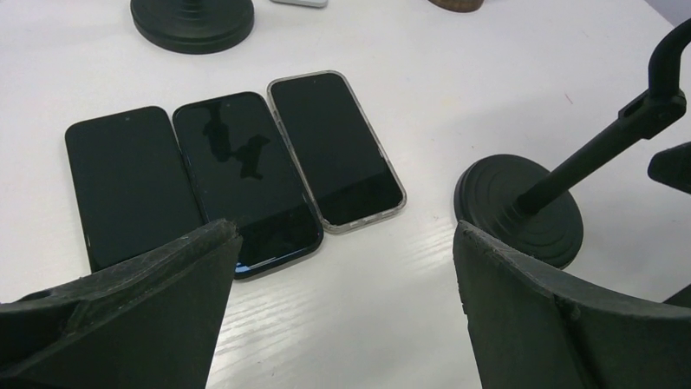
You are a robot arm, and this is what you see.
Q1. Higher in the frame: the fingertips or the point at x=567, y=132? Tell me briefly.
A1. In the frame, the point at x=567, y=132 appears higher than the fingertips.

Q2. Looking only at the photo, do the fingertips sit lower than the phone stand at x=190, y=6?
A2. Yes.

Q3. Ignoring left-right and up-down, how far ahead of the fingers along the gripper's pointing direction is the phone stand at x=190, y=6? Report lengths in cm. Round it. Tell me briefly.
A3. About 27 centimetres, forward only.

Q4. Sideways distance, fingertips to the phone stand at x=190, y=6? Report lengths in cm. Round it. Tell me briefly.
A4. I'd say 15 centimetres to the left.

